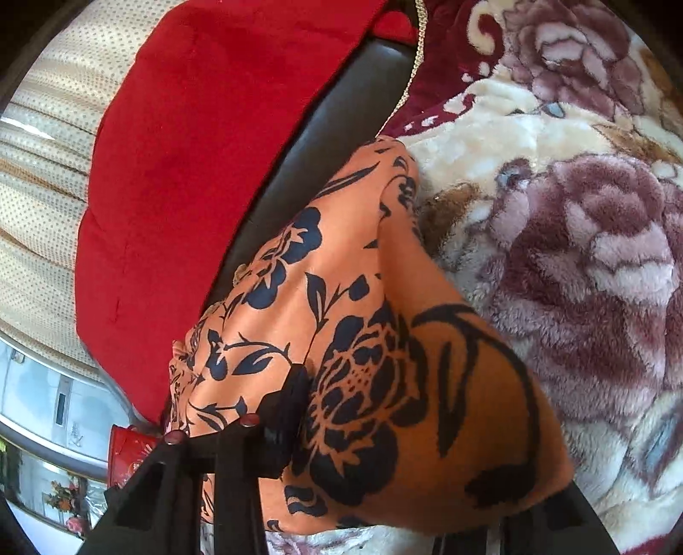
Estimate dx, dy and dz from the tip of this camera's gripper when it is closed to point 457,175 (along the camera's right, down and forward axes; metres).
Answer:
(0.068, -0.114, 0.009)

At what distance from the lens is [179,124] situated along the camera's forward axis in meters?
0.272

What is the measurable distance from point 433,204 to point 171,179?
1.298 ft

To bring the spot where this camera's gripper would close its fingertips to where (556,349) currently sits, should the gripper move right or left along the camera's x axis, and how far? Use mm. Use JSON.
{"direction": "right", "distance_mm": 74}

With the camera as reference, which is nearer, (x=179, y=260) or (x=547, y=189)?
(x=547, y=189)

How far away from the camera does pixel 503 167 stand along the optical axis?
117mm

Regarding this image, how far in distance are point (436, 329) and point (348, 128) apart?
0.926ft

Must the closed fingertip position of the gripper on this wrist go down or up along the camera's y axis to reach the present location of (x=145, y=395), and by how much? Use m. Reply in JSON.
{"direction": "down", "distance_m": 0.256}

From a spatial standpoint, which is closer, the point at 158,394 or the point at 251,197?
the point at 251,197

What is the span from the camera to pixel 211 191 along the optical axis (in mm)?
308

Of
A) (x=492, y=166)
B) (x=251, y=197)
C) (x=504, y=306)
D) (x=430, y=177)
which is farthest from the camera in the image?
(x=251, y=197)

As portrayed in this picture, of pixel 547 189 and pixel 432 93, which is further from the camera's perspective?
pixel 432 93

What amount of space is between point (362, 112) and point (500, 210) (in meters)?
0.235

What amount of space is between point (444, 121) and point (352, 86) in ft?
0.454

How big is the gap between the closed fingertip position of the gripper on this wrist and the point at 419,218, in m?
0.094

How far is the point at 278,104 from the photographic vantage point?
0.813 feet

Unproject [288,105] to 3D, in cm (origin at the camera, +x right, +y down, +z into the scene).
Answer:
(-7.0, -23.6, 24.8)

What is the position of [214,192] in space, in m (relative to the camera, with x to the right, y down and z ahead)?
(-0.184, -0.149, 0.308)

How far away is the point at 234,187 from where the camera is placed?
299 mm

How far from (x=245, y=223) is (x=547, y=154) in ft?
1.090

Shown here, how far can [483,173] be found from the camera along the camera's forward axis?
125 mm

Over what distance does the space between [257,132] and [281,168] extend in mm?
63

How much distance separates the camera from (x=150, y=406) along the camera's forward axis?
1.980ft

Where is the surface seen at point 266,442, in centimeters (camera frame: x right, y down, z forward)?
(-2.8, 4.9, 7.8)

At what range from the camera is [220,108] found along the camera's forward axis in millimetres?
258

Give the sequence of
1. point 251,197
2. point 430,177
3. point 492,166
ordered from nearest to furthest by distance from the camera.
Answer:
point 492,166 → point 430,177 → point 251,197

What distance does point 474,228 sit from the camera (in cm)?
11.5
